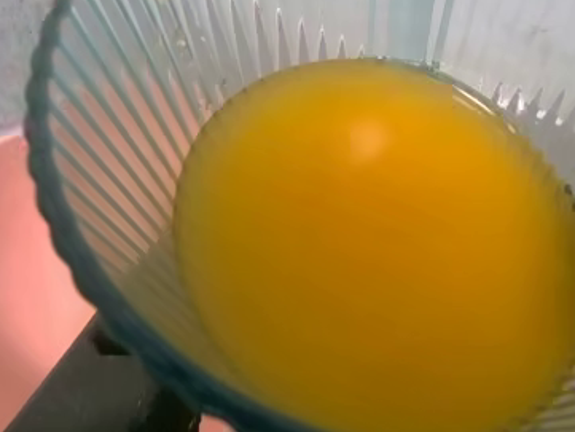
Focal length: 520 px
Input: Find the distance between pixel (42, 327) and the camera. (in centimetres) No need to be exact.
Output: 25
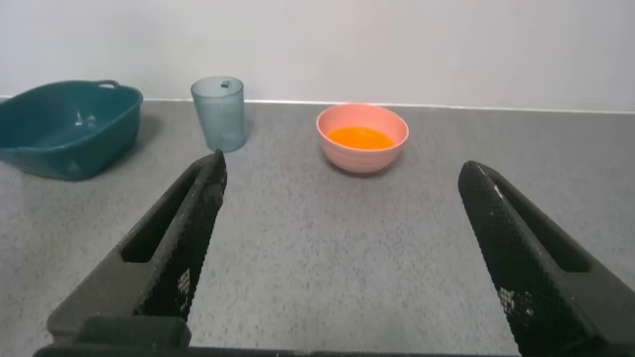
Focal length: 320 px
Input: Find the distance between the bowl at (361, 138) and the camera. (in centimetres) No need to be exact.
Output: 57
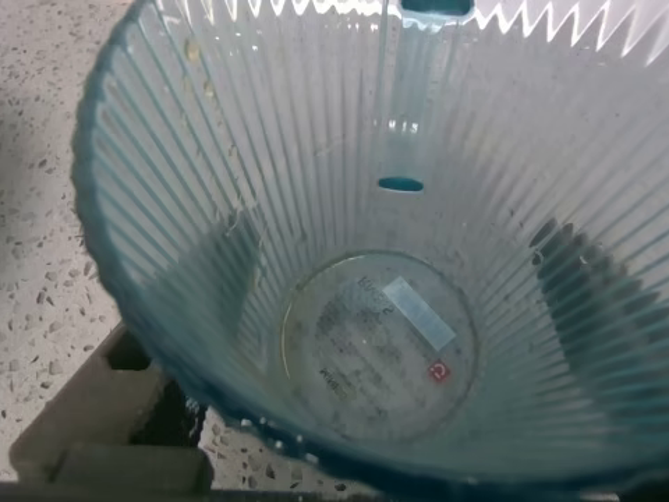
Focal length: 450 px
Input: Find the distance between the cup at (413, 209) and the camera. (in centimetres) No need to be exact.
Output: 15
